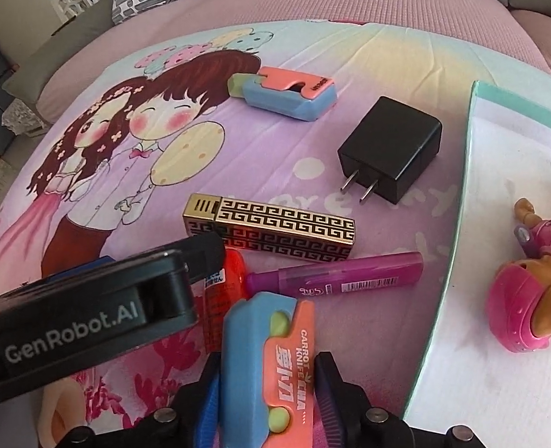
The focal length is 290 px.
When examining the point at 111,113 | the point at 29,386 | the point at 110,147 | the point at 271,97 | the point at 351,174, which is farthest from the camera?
the point at 111,113

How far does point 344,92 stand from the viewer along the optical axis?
209 mm

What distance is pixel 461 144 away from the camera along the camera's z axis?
0.529 ft

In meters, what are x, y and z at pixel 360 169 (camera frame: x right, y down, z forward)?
(0.045, -0.030, 0.153)

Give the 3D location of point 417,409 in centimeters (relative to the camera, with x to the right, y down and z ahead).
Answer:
(6.1, 7.4, 9.5)

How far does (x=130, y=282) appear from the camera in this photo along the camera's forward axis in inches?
2.33

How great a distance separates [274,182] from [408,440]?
0.152 metres

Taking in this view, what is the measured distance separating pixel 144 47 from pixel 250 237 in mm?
672

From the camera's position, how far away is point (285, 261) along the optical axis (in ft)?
0.492

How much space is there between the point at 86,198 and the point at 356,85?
0.827 ft

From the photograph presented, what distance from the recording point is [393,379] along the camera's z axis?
0.107 metres

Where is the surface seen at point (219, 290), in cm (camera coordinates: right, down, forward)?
(-2.6, 3.0, 13.2)

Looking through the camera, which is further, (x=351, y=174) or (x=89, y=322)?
(x=351, y=174)

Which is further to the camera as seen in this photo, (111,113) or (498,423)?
(111,113)

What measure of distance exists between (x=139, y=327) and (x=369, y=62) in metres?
0.262

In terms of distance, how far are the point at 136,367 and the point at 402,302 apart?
0.146 meters

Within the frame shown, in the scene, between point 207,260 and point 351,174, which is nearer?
point 207,260

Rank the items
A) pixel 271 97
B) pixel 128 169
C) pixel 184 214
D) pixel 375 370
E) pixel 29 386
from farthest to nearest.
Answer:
pixel 128 169 → pixel 271 97 → pixel 184 214 → pixel 375 370 → pixel 29 386

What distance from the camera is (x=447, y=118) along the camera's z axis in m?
0.174

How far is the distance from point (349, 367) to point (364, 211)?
0.269ft

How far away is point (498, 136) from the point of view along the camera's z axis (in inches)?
6.08

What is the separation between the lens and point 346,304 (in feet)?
0.429

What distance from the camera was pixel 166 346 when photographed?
141 millimetres
